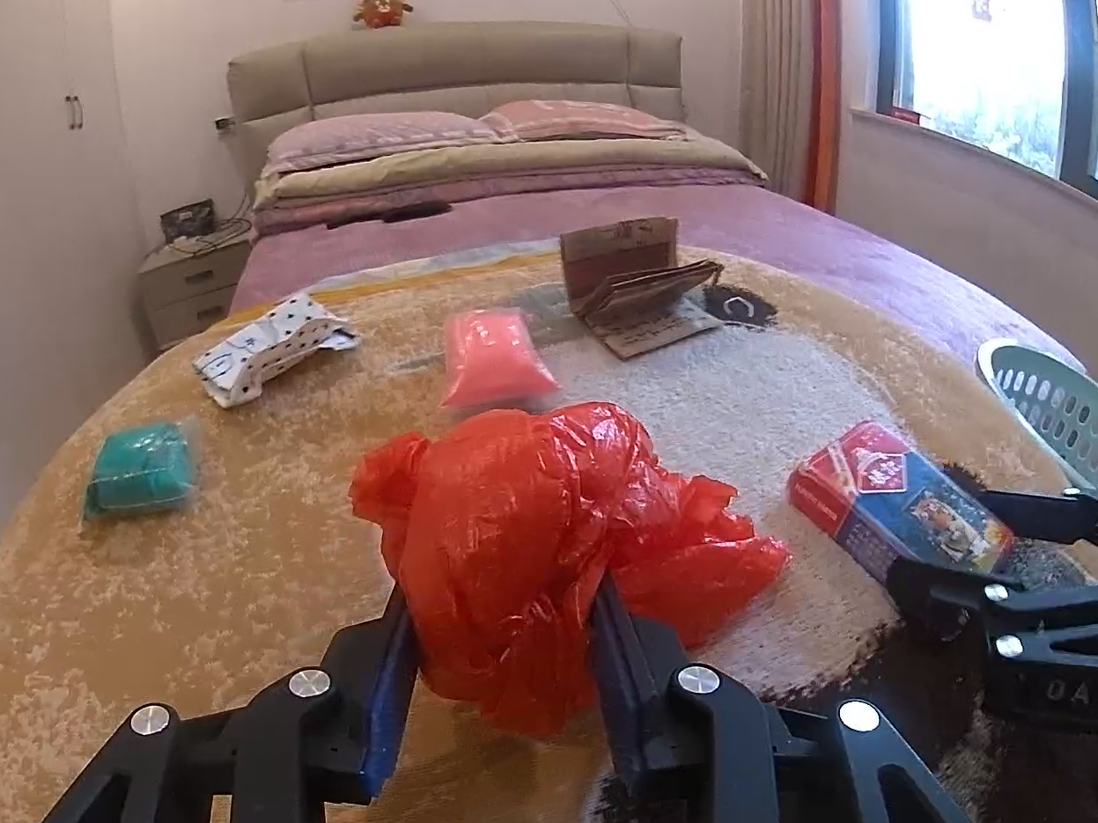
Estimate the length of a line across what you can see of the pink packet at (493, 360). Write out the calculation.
Actual size ≈ 4.4 cm
Opposite edges: (445, 366), (540, 356)
Size in the image = √((540 - 445)² + (366 - 356)²) = 96 px
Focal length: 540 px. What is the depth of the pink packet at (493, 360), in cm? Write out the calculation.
Depth = focal length × actual size / size in the image = 540 × 4.4 / 96 = 24.8 cm
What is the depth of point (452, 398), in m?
0.236
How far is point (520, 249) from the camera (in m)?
0.414
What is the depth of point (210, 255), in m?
1.656
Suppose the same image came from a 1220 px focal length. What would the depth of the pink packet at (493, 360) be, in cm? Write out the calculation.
Depth = focal length × actual size / size in the image = 1220 × 4.4 / 96 = 55.9 cm
